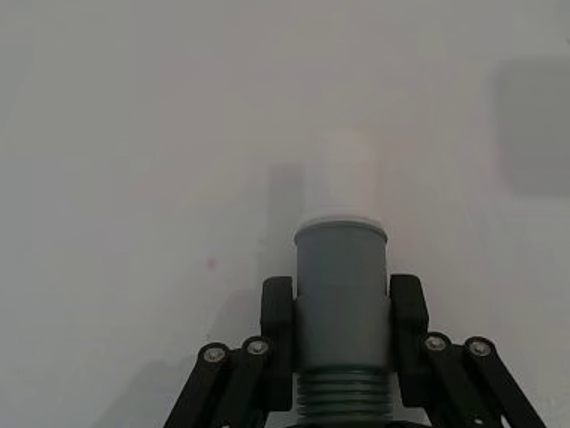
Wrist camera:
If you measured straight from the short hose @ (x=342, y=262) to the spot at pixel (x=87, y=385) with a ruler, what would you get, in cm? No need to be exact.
8
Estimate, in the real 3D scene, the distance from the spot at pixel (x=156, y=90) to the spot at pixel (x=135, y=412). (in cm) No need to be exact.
11
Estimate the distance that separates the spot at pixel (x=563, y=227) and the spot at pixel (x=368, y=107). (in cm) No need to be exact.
8
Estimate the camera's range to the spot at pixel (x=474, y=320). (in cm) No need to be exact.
18
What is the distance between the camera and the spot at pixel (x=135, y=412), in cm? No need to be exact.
17
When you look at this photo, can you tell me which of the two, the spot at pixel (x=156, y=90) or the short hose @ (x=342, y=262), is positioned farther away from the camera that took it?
spot at pixel (x=156, y=90)
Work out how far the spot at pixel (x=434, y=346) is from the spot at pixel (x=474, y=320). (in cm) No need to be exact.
3
